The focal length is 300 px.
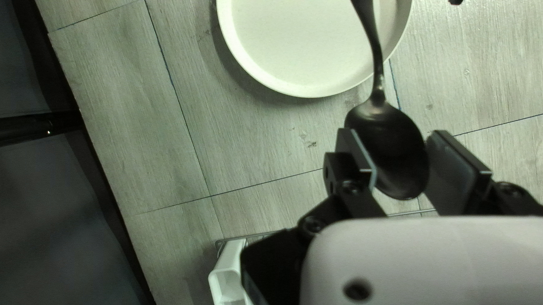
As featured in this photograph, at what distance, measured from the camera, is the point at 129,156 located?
0.48 meters

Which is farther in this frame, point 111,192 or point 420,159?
point 111,192

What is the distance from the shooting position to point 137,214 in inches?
19.82

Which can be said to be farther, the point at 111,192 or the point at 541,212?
the point at 111,192

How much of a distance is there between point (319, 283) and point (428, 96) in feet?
1.40

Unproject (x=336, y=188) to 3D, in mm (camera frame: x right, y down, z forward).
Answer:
(25, 13, 114)

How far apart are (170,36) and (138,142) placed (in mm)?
169

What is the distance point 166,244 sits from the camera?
20.06 inches

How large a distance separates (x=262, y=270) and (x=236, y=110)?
376 millimetres

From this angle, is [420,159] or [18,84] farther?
[18,84]

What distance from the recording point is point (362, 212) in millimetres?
100

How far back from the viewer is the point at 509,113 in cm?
41.9

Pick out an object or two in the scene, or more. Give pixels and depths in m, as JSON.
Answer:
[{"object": "spoon", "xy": [393, 152], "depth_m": 0.162}]

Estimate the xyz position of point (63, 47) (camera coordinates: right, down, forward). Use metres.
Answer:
(-0.311, -0.159, 0.460)

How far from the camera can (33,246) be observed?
0.41 metres

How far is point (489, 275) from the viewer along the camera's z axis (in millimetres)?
67

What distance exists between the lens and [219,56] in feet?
1.44

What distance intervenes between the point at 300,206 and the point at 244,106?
6.86 inches
